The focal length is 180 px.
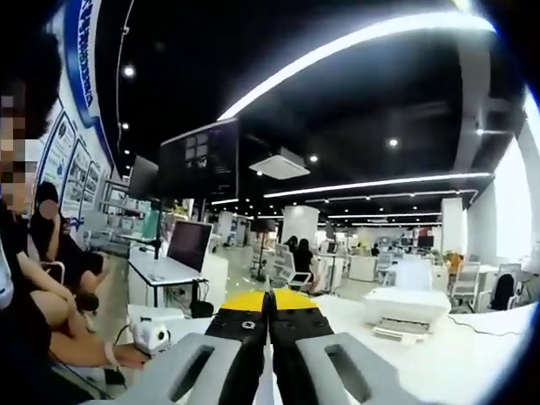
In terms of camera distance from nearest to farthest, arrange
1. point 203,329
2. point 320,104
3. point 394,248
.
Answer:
point 203,329
point 320,104
point 394,248

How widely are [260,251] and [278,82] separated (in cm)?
395.1

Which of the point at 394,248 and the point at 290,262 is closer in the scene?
the point at 290,262

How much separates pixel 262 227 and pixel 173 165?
4.076m

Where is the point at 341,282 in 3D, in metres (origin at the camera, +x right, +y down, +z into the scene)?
(2.002, 2.210, 4.476)

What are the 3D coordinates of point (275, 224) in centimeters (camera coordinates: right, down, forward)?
(15.5, 59.6, 501.1)

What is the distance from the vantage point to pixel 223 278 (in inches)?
80.17

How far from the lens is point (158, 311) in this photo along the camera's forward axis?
52.1cm

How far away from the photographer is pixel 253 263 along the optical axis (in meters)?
4.759

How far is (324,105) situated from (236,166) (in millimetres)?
2141

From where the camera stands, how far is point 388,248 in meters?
4.585

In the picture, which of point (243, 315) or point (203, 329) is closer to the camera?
point (243, 315)

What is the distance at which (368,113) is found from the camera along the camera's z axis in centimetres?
215.3

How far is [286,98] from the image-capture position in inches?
88.87

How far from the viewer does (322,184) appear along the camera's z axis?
470.7 centimetres

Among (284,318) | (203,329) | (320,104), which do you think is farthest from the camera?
(320,104)

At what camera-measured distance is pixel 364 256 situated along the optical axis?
189.82 inches

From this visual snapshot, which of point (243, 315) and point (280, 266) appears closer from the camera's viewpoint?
point (243, 315)

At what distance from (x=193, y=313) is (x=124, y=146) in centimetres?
499.1

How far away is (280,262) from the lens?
142.56 inches

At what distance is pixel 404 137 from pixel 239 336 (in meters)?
3.432

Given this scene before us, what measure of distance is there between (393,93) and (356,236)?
4489mm

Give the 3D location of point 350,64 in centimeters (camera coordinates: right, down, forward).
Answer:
(90.8, -155.9, 148.8)
